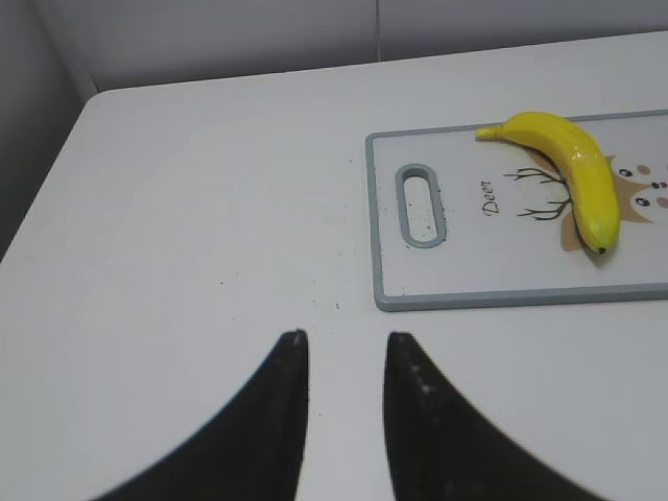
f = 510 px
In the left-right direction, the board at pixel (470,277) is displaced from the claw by 10.4 cm right.
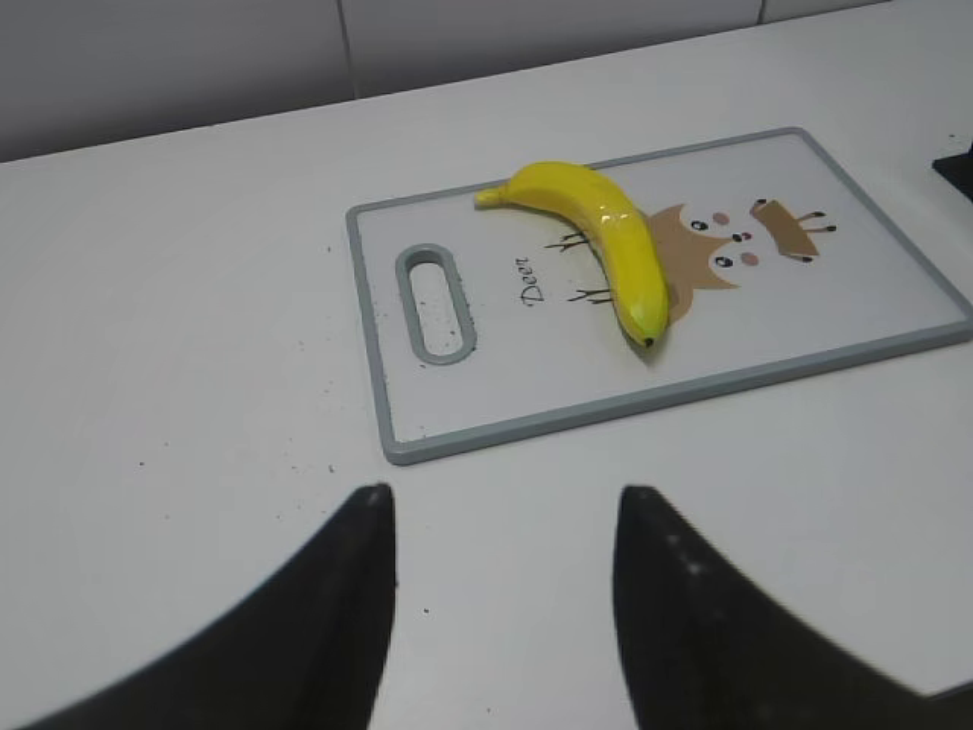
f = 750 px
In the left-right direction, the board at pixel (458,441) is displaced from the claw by 2.0 cm left.
